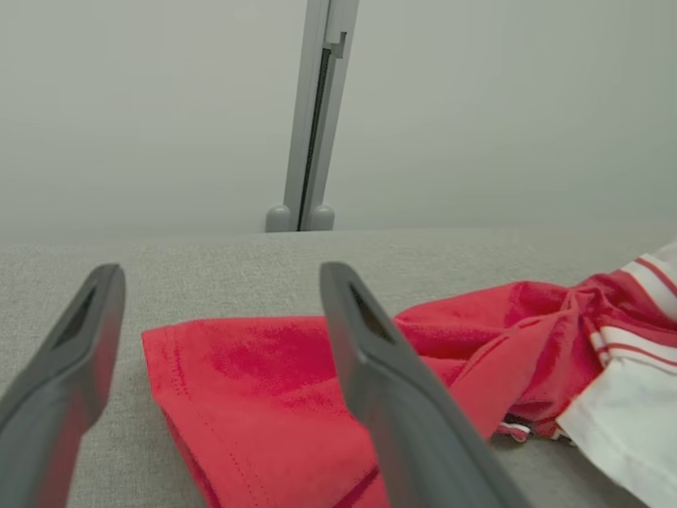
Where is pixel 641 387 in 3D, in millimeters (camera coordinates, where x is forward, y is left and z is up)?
(265, -142, -63)

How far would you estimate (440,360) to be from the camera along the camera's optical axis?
25.9 centimetres

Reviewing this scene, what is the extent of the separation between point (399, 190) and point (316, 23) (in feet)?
1.00

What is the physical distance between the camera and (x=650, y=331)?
0.936 feet

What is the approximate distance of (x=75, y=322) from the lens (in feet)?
0.27

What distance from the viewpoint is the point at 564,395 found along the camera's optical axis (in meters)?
0.27

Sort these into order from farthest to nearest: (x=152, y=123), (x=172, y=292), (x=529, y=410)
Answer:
(x=152, y=123), (x=172, y=292), (x=529, y=410)

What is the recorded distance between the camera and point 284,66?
0.68 m

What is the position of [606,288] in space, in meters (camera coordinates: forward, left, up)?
(0.312, -0.148, -0.019)

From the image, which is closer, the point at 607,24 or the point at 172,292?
the point at 172,292

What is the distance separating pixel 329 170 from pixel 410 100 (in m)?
0.16

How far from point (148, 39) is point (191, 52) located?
0.192 ft

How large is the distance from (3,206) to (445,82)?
68.2 cm

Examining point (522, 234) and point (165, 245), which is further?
point (522, 234)

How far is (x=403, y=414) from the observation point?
0.07 m

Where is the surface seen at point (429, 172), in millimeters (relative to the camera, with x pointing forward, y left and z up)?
(851, -143, 134)

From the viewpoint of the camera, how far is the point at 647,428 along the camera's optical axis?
0.838 feet

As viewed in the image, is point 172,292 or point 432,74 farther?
point 432,74

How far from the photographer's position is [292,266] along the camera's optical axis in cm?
40.5

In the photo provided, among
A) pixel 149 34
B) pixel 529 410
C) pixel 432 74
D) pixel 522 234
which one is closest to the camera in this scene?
pixel 529 410

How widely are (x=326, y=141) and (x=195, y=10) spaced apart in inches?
10.64

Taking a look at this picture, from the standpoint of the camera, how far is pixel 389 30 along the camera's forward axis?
0.70m

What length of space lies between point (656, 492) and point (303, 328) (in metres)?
0.16
